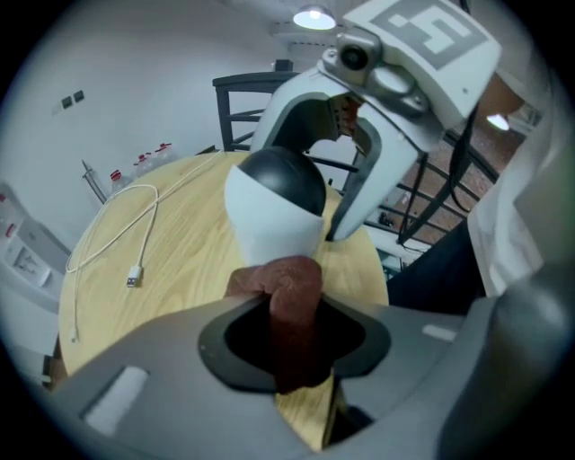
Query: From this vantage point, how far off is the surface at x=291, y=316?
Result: 71 mm
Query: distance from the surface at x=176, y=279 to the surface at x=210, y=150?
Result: 2367 mm
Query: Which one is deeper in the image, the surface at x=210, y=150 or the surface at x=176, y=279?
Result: the surface at x=210, y=150
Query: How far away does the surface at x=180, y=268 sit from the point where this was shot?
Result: 120 mm
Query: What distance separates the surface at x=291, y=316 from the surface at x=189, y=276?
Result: 114 mm
